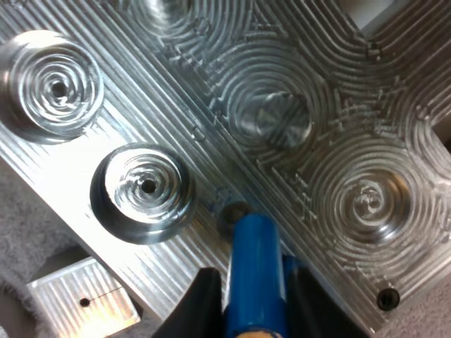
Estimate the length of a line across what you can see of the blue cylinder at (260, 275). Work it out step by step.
Actual size ≈ 1.5 cm
Opposite edges: (229, 276), (283, 275)
Size in pixels = √((283 − 229)² + (276 − 275)²) = 54 px
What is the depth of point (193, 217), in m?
0.170
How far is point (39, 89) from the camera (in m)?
0.160
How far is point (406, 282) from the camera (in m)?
0.184
